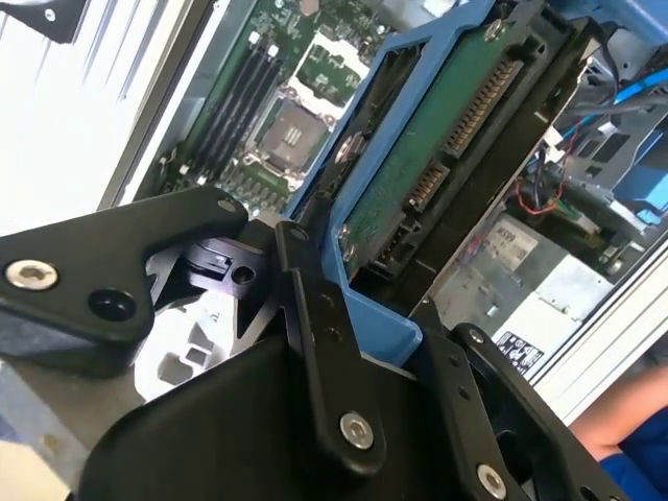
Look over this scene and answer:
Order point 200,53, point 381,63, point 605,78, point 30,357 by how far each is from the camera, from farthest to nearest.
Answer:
point 605,78 > point 200,53 > point 381,63 > point 30,357

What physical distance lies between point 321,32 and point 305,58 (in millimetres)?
30

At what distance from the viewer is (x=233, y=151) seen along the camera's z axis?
0.446 metres

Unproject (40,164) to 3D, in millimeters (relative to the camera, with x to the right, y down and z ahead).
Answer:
(-328, -95, 459)

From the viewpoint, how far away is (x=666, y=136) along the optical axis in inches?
16.30

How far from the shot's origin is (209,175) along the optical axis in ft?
1.478

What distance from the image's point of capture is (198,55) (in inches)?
10.92

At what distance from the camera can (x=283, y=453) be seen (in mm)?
65

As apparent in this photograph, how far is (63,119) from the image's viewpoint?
1.471 feet

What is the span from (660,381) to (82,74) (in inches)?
44.48

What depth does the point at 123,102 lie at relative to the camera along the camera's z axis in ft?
1.471

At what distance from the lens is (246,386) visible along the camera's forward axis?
7.3 centimetres

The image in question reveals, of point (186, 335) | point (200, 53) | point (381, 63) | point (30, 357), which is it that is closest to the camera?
point (30, 357)

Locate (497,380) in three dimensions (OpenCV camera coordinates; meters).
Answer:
(0.043, 0.034, 0.107)

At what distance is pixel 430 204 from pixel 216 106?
1.217 ft

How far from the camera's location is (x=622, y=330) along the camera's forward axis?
1.278 feet

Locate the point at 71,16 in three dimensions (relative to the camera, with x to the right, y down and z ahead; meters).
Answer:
(-0.261, -0.233, 0.409)

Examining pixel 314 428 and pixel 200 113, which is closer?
pixel 314 428

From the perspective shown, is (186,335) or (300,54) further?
(186,335)

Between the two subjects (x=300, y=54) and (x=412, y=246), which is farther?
(x=300, y=54)

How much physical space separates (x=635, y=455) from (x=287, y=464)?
1043 millimetres

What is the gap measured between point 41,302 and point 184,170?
15.67 inches

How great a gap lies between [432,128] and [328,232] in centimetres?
4.5
